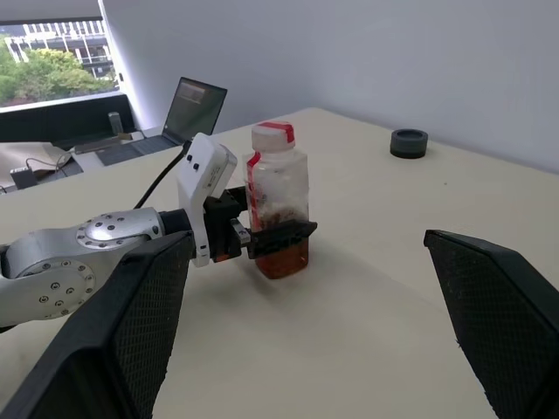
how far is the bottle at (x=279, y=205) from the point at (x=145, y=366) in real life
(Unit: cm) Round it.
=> Best guess: 26 centimetres.
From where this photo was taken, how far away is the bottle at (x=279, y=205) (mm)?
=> It's about 326 millimetres away.
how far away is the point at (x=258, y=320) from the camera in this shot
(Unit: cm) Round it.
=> Somewhere near 32 centimetres.
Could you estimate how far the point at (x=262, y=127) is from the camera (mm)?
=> Close to 307 millimetres.
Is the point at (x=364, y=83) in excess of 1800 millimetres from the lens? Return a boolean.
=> False
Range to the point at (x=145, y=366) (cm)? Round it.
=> Estimated at 7 centimetres.
